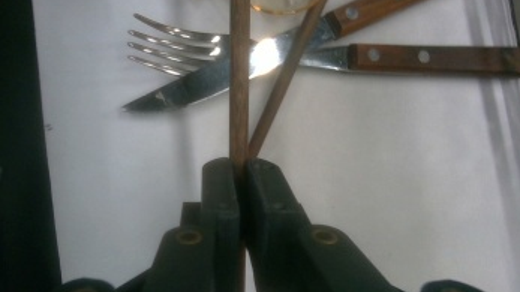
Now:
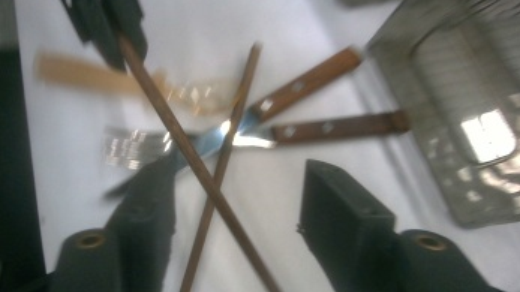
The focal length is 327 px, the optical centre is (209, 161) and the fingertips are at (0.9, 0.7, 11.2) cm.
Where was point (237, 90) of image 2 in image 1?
out of view
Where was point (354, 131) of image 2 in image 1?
[456, 66]
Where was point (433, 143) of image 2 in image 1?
out of view
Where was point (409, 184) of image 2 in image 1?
[504, 146]
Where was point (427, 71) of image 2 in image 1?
out of view
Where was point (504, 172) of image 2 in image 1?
out of view
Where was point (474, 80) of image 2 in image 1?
out of view
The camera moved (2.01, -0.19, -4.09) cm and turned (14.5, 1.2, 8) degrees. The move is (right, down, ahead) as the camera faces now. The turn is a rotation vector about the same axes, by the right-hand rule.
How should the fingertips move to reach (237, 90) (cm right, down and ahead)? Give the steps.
Match in image 1: out of view, so can't triangulate
Estimated depth ≈ 22.5 cm
Right of the camera = (x − centre x) × depth / focal length = (237 − 209) × 22.5 / 327 = 1.9 cm
Down from the camera = (y − centre y) × depth / focal length = (90 − 161) × 22.5 / 327 = -4.9 cm
From the fingertips = (right, down, depth) − fingertips = (1.9, -4.9, 22.5) − (0.9, 0.7, 11.2) = (1.0, -5.6, 11.3) cm
Is that point where the fingertips would close? no
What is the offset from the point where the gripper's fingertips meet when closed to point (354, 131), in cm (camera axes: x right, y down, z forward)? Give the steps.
Match in image 1: (456, 66)
Lens distortion: small
Corrected for the turn = (456, 66) rotated by (-14.5, -1.2, -8) degrees = (424, 121)
Parallax in x = 424 − 354 = 70 px
Pixels from centre = 424 − 209 = 215 px
Depth = (focal length × move right − pixels from centre × move ahead) / parallax = (327 × 2.01 − 215 × (-4.09)) / 70 = (657.27 − (-879.35)) / 70 = 1536.62 / 70 = 22.0 cm
Right of the camera = (x − centre x) × depth / focal length = (354 − 209) × 22.0 / 327 = 9.8 cm
Down from the camera = (y − centre y) × depth / focal length = (131 − 161) × 22.0 / 327 = -2.0 cm
From the fingertips = (right, down, depth) − fingertips = (9.8, -2.0, 22.0) − (0.9, 0.7, 11.2) = (8.9, -2.7, 10.8) cm
Is that point where the fingertips would close? no
